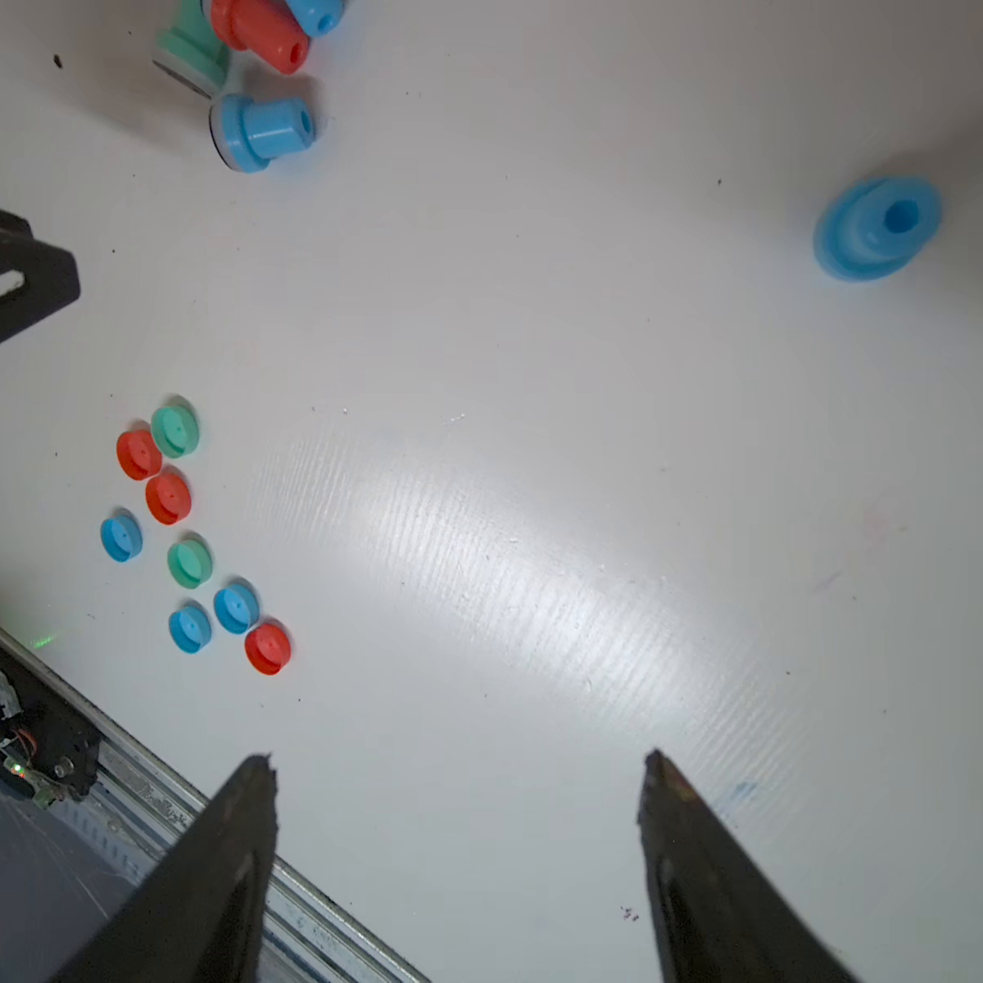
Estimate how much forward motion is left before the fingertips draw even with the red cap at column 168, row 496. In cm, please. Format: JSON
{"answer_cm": 20.7}
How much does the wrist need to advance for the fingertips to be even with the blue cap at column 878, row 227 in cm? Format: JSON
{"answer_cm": 9.4}
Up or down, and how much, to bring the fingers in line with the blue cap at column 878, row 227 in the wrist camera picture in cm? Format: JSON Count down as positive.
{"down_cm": -7.9}
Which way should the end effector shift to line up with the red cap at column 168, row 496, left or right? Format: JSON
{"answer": "left"}
